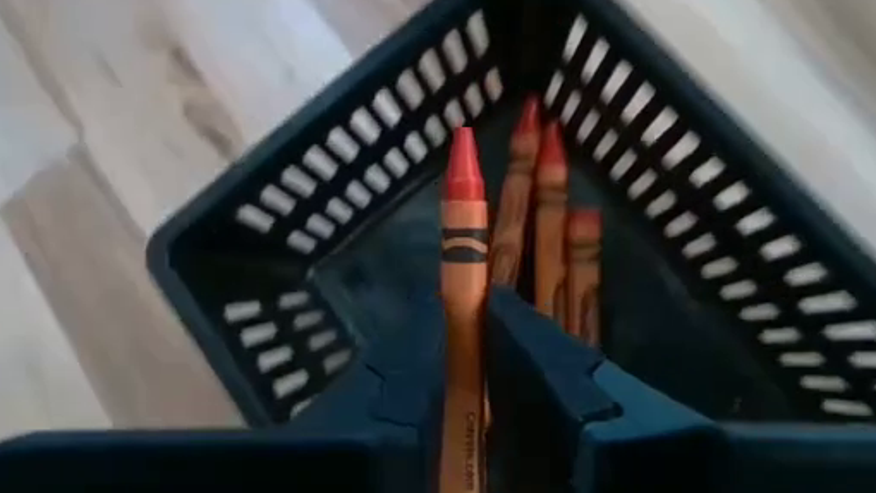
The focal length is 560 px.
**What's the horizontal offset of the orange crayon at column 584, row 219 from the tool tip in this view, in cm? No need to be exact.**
4 cm right

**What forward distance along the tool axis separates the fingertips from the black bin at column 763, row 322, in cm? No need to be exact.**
2 cm

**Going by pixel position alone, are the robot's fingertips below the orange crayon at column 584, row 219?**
Yes

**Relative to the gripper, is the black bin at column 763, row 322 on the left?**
No

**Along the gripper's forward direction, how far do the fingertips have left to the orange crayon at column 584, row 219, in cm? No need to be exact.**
5 cm

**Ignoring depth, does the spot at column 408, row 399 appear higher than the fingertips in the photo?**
No

